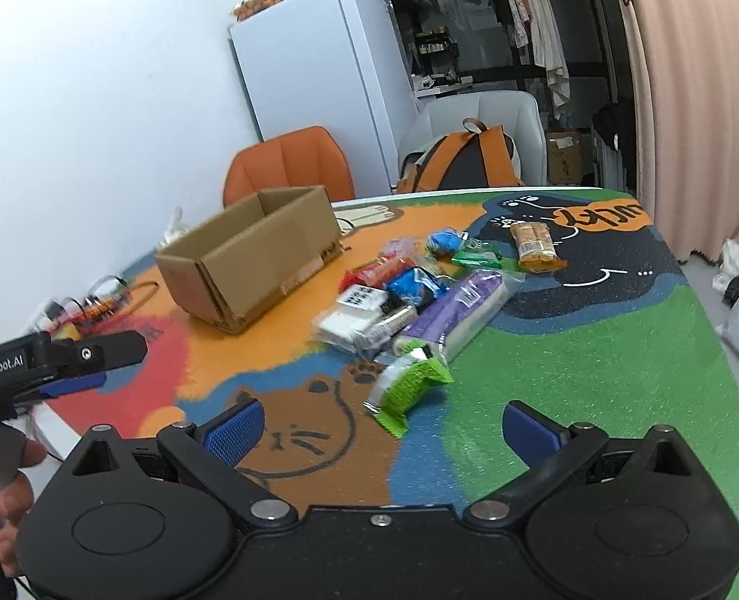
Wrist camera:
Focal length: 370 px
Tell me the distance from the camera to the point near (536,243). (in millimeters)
368 millimetres
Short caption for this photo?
Packaged items on a colourful painted table
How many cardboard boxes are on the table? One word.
One
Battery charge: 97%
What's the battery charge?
The battery charge is 97%.
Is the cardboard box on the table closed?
No, the cardboard box is open at the top.
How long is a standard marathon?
About 42.2 kilometres
